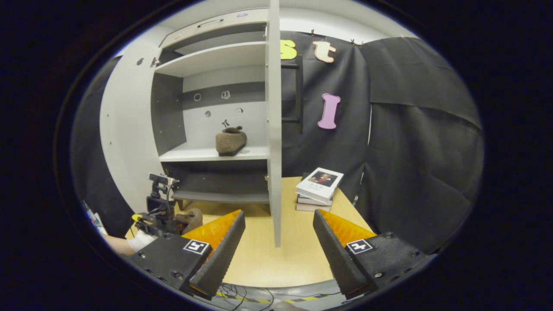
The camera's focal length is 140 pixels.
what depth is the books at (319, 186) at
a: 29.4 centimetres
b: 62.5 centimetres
b
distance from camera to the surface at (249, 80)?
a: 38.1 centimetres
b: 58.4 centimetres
b
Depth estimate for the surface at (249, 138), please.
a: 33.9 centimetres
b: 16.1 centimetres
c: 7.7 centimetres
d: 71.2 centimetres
d
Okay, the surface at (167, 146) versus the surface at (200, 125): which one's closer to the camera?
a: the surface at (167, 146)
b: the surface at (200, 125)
a
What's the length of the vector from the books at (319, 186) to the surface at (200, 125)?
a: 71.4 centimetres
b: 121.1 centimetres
a
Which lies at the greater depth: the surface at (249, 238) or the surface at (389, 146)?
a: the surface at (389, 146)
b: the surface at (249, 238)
a
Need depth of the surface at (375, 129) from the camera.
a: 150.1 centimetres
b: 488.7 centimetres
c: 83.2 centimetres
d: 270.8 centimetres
c
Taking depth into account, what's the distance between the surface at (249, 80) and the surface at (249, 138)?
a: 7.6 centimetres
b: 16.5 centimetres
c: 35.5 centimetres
c
